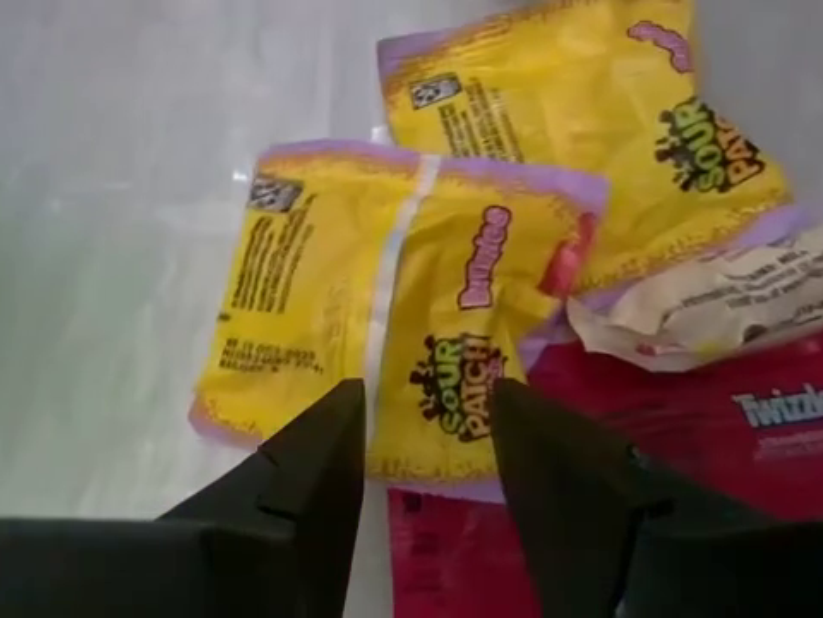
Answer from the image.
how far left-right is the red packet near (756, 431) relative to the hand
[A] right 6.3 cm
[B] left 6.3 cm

[A] right 6.3 cm

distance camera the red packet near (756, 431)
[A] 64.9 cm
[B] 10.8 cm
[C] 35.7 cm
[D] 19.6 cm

[B] 10.8 cm

